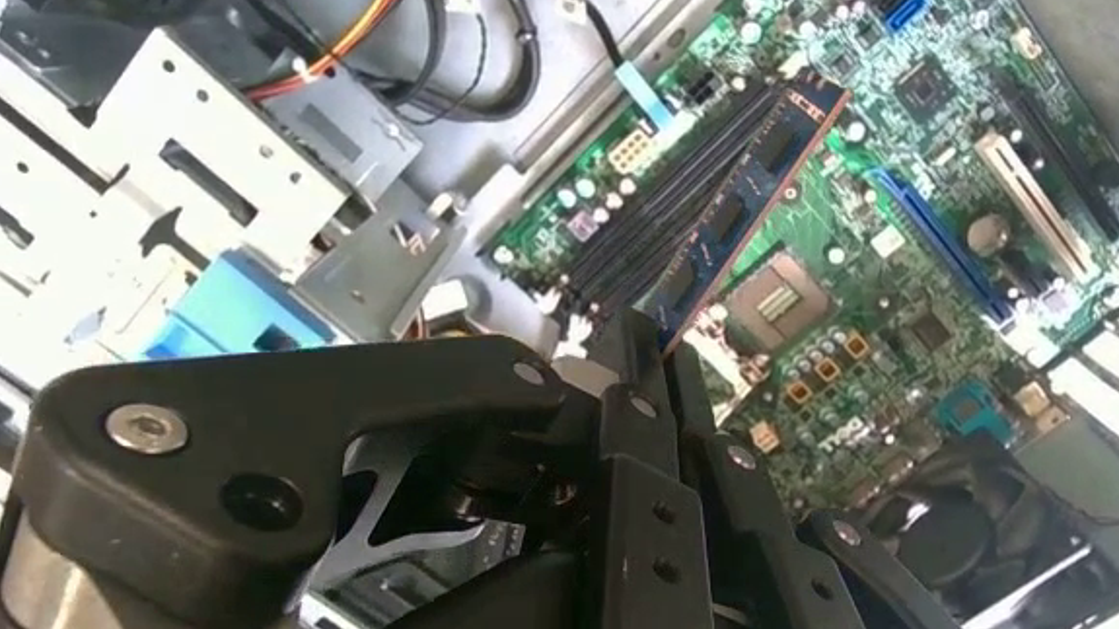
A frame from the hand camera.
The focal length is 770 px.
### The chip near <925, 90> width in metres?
Around 0.020 m

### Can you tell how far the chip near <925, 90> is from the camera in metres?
Around 0.339 m

